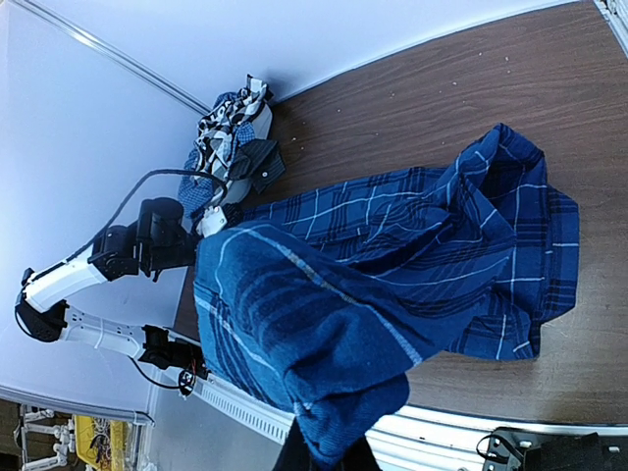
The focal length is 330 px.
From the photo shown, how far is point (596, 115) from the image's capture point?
344 mm

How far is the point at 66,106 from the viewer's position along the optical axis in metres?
0.706

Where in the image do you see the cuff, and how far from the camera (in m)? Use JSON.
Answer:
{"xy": [355, 416], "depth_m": 0.076}

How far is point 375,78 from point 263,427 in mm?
759

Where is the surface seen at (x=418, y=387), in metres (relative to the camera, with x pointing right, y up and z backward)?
(0.133, -0.205, -0.399)

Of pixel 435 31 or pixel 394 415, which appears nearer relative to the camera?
pixel 394 415

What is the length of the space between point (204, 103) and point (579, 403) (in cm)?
122.4

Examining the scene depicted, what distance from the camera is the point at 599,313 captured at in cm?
28.2

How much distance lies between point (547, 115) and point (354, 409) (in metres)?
0.517

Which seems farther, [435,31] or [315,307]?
[435,31]

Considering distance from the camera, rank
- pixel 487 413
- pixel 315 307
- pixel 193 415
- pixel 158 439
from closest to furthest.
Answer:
pixel 315 307, pixel 487 413, pixel 193 415, pixel 158 439

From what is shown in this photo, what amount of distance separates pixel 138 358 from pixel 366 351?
73.3 cm

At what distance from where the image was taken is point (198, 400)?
2.255 feet

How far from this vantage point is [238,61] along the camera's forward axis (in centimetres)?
83.5

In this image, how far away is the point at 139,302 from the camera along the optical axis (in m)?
0.863

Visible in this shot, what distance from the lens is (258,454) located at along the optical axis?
1.700 feet

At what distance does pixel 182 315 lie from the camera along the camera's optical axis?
0.873 meters

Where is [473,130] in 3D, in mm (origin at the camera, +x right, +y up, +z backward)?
(250, 168, -483)
